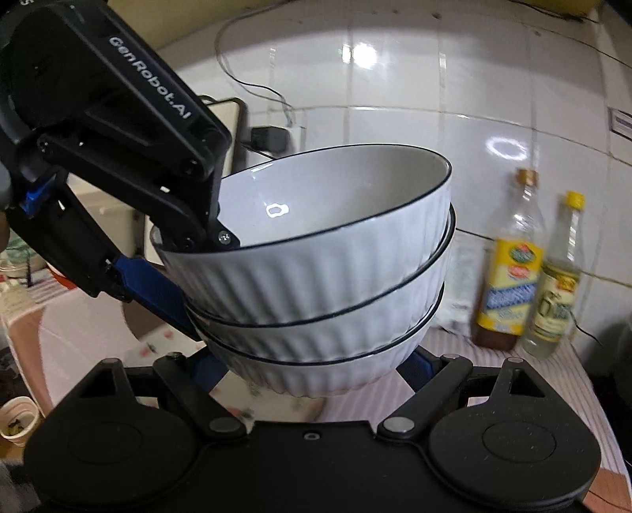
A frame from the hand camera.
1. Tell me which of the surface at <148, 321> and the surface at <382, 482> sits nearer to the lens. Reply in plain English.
That's the surface at <382, 482>.
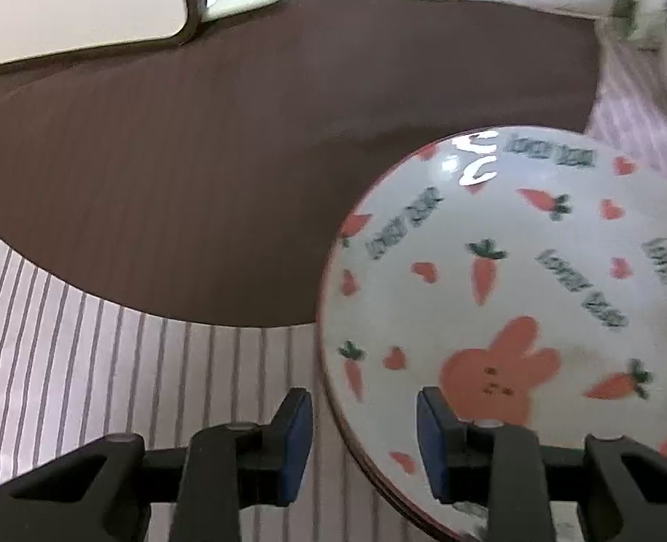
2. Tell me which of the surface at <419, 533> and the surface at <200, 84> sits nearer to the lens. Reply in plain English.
That's the surface at <419, 533>.
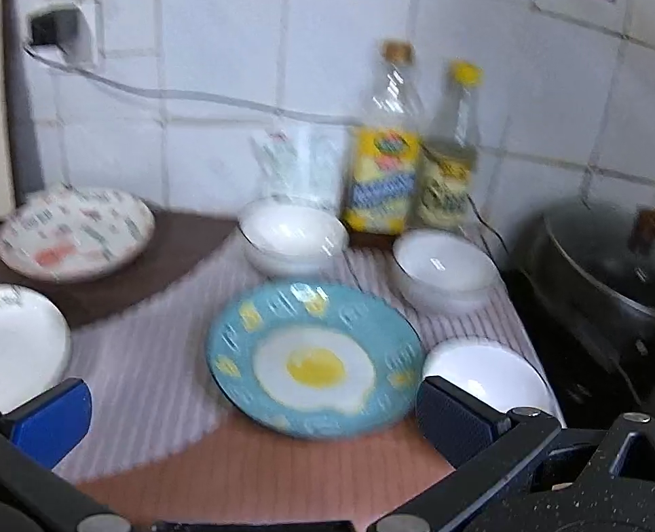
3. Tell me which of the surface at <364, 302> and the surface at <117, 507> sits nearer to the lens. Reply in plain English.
That's the surface at <117, 507>.
